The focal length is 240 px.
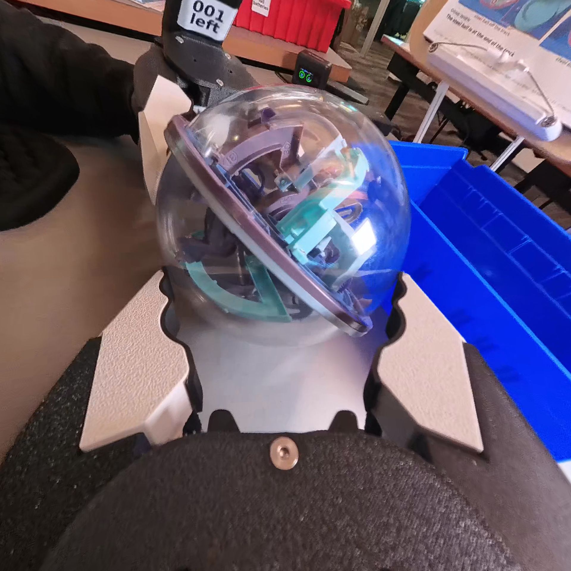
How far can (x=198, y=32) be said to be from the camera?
19.5 cm

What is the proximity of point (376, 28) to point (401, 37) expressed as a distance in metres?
0.491

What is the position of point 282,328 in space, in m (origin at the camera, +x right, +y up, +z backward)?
(-0.001, -0.021, -0.119)

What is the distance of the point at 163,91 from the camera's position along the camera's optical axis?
169 millimetres

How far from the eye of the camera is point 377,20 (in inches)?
168.23

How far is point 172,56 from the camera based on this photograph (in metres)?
0.178

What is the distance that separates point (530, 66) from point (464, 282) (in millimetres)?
323

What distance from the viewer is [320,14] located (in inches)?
22.77

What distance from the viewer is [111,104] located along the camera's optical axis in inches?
9.51

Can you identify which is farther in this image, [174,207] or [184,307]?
[184,307]

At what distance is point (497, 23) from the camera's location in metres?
0.304

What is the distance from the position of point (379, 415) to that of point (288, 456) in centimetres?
3.4

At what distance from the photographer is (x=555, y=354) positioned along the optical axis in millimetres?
286

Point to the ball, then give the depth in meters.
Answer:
(278,216), 0.102 meters

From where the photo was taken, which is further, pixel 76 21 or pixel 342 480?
pixel 76 21

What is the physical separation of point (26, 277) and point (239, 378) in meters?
0.175

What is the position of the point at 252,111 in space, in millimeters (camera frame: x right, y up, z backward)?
(-15, 80, -111)

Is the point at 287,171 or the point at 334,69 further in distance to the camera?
the point at 334,69
